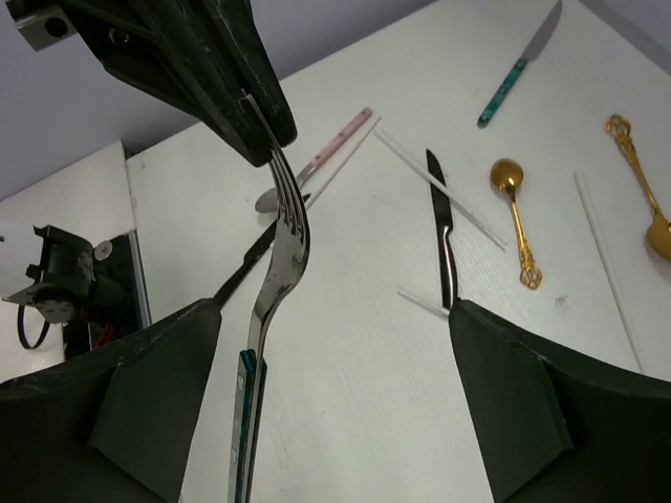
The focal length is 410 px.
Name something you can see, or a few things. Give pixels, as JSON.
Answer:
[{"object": "teal-handled fork", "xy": [278, 246]}]

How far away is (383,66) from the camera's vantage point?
601mm

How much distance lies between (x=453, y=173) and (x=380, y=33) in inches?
11.23

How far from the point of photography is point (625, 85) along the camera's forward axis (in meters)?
0.489

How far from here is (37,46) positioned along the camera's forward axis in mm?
136

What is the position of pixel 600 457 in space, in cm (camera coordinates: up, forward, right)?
(-3.2, 6.3, 4.2)

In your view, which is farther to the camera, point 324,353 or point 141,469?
point 324,353

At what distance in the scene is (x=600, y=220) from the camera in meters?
0.434

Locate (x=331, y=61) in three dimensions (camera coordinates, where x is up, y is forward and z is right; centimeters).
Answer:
(29.1, 63.5, 0.0)

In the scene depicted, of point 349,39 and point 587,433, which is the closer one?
point 587,433

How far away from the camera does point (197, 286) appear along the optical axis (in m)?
0.529

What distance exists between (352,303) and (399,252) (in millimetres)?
81

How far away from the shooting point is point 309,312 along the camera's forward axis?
1.561ft

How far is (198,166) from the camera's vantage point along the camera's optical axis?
2.020 feet

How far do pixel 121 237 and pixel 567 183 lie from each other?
0.582 m

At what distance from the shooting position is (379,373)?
0.429m

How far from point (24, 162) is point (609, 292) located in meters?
0.821

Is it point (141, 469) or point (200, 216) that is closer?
point (141, 469)
